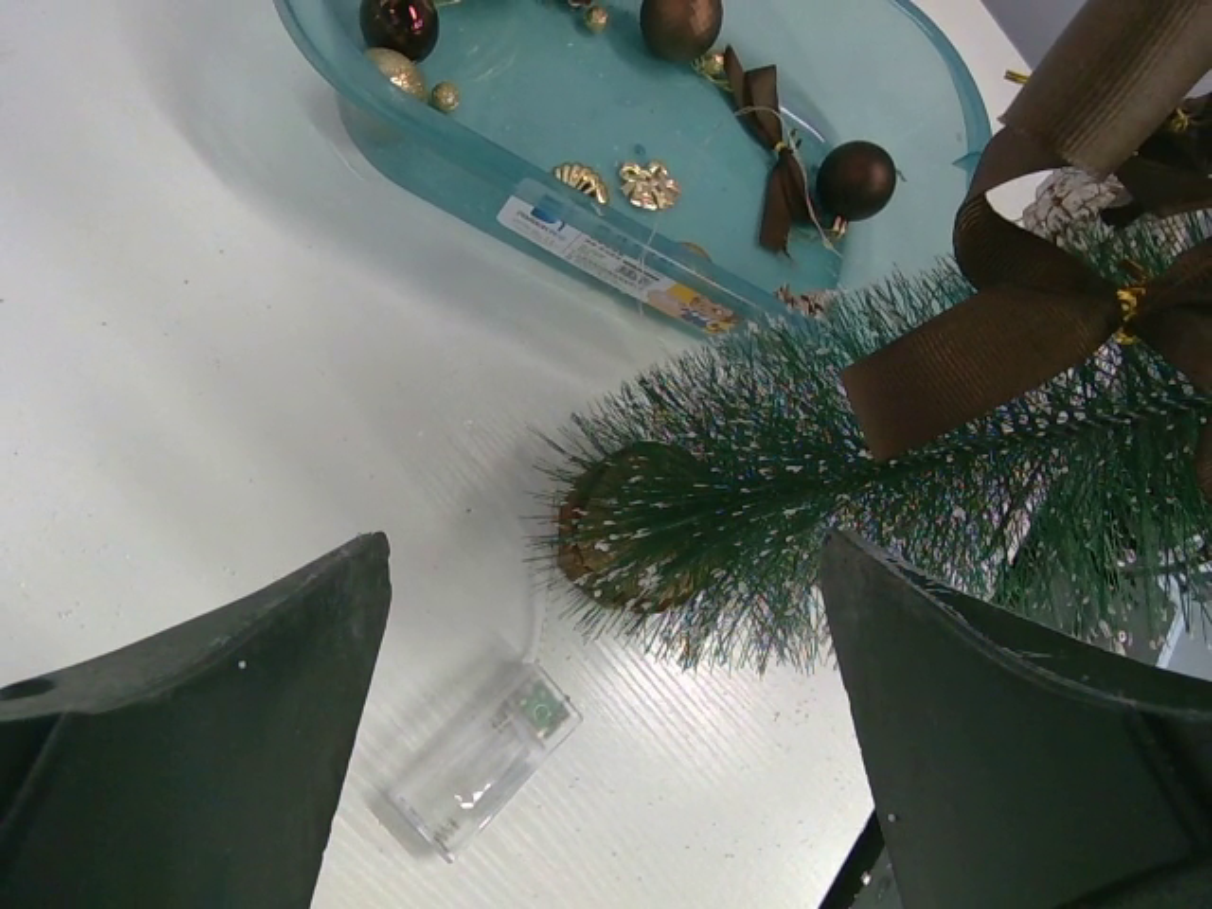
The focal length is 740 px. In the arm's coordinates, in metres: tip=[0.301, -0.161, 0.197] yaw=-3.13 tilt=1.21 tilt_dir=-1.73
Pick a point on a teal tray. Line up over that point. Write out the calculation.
Teal tray: pixel (557, 93)
Going straight down, the gripper lands at: (432, 619)
Error right in the picture ~ 0.049 m
Error up in the picture ~ 0.286 m
Picture right, in the arm's axes = (cos(yaw), sin(yaw)) = (cos(-3.13), sin(-3.13)) = (-1.000, -0.012)
Picture up, in the arm's axes = (-sin(yaw), cos(yaw)) = (0.012, -1.000)
Move = error right * picture right + error up * picture up = 0.049 * (-1.000, -0.012) + 0.286 * (0.012, -1.000) = (-0.046, -0.287) m
Goal = tip + move = (0.301, -0.161) + (-0.046, -0.287) = (0.255, -0.448) m
Length of the move = sqrt((-0.046)**2 + (-0.287)**2) = 0.291 m
Lined up to begin with (within 0.02 m)? 0.291 >= 0.02, so no
